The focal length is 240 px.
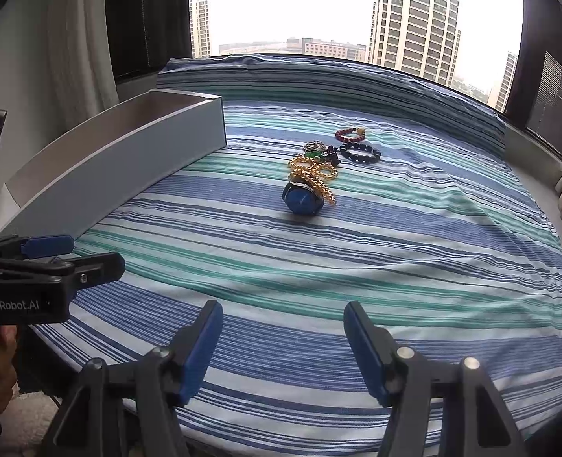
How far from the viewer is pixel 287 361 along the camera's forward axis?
18.1 cm

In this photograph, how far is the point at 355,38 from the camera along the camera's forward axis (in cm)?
60.4

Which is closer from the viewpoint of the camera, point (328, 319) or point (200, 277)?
point (328, 319)

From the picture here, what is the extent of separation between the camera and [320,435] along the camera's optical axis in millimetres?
135

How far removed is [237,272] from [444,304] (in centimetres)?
22.9

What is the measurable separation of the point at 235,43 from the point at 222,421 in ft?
3.289

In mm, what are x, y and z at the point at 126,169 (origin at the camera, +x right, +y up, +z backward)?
(-229, 90, -299)

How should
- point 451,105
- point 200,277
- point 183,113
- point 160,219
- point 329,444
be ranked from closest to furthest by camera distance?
point 329,444 < point 200,277 < point 160,219 < point 183,113 < point 451,105

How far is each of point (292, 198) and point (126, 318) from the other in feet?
0.763

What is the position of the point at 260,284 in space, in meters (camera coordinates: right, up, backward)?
(-0.020, -0.054, -0.231)

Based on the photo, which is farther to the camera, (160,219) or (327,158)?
(327,158)

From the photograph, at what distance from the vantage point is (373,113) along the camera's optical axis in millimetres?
602

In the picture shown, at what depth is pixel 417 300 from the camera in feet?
0.716

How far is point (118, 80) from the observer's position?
74.2 centimetres

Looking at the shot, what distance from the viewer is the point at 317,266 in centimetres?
25.0

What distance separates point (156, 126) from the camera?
30.4cm

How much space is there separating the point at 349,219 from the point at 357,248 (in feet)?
0.152

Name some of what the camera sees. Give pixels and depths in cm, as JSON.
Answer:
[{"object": "blue-faced watch", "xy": [303, 200], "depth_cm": 29.0}]
